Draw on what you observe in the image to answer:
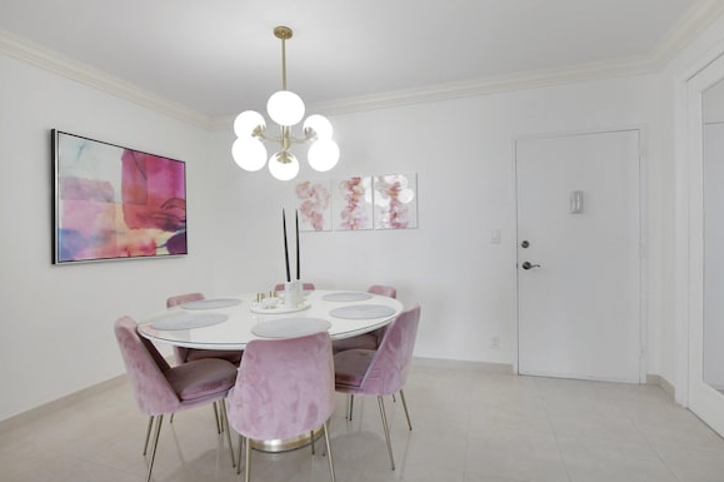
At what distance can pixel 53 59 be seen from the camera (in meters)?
2.51

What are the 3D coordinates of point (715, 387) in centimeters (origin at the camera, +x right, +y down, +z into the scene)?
(205, 85, 200)

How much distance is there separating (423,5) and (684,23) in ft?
5.35

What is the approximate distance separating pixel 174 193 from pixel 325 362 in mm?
2730

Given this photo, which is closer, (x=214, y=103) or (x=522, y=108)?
(x=522, y=108)

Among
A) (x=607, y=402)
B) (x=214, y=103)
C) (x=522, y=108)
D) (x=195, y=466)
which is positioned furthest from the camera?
(x=214, y=103)

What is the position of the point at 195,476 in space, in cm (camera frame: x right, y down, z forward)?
(-81, 115, 180)

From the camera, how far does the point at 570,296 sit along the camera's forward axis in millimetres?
2788

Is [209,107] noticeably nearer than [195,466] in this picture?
No

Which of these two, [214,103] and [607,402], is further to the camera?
[214,103]

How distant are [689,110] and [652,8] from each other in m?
0.68

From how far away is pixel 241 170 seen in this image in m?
3.85

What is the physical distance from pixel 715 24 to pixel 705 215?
3.54ft

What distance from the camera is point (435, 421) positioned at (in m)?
2.23

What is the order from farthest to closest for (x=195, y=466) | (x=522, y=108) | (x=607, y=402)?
1. (x=522, y=108)
2. (x=607, y=402)
3. (x=195, y=466)

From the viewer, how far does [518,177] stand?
2.90m

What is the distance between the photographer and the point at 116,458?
6.48 feet

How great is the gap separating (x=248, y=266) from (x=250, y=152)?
6.63 feet

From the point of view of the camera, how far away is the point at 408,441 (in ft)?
6.61

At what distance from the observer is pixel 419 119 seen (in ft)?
10.4

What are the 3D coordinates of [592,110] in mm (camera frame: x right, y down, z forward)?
(1806, -1020, 2720)

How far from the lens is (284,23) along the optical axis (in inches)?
85.2

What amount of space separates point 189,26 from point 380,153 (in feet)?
5.64
